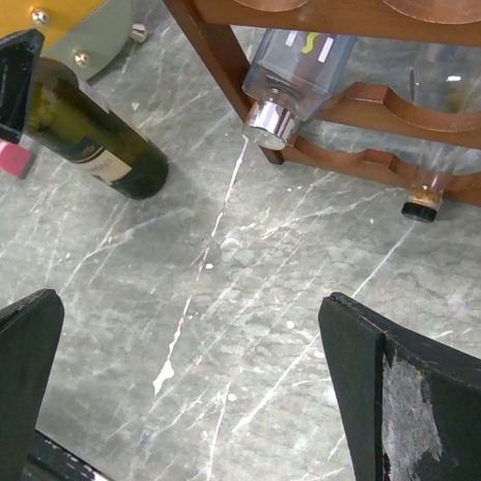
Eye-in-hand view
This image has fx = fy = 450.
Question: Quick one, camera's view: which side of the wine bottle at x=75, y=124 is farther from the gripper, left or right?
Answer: left

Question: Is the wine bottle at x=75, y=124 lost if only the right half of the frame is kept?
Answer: yes

